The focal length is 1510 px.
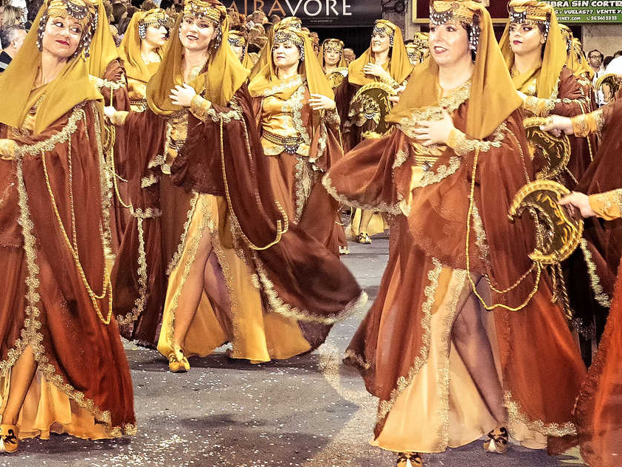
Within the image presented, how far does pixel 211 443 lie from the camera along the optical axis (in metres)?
6.89

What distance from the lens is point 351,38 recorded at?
31.8 meters

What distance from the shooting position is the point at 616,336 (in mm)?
5966

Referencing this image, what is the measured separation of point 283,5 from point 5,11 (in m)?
14.2

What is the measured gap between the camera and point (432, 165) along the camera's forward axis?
650 centimetres

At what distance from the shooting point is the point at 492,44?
21.0 ft

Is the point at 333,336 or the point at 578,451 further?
the point at 333,336

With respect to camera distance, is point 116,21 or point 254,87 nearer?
point 254,87

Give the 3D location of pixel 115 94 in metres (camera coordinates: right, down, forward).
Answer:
(-1.23, -0.87, 9.40)

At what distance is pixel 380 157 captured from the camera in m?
6.69

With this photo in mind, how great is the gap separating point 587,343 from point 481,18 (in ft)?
9.13

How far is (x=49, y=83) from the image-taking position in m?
6.66

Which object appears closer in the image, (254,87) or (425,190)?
(425,190)

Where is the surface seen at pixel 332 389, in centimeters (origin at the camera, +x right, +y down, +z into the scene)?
(11, 84, 819)

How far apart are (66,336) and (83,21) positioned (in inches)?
55.7

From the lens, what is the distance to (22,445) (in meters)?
6.82

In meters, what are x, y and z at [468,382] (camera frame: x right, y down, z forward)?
(0.68, 0.64, 6.60)

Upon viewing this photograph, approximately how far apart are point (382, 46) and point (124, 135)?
6.22 metres

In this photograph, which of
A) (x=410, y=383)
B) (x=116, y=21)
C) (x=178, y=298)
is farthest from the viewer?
(x=116, y=21)

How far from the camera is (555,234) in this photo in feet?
19.8

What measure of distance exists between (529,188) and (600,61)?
17969mm

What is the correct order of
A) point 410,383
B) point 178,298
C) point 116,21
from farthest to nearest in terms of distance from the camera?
point 116,21, point 178,298, point 410,383

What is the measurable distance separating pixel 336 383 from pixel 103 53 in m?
2.28
